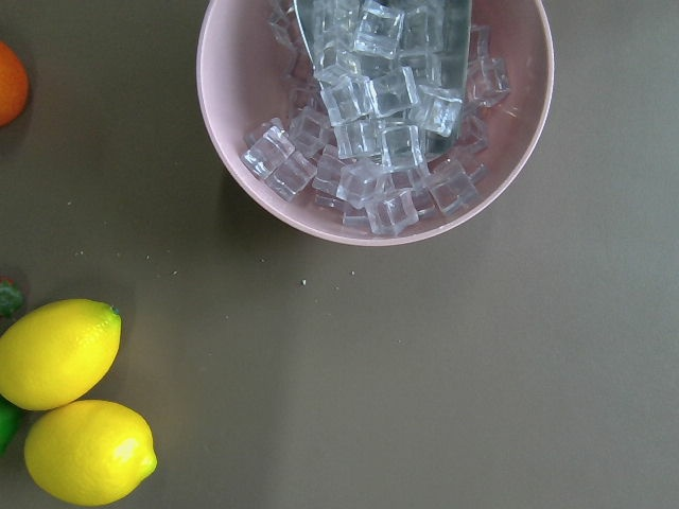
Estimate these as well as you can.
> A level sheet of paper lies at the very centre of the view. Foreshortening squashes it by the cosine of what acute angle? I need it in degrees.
about 2 deg
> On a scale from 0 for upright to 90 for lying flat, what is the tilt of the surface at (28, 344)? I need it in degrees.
about 70 deg
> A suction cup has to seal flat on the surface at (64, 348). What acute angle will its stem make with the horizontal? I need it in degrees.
about 63 deg
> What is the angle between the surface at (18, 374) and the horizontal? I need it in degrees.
about 6 deg
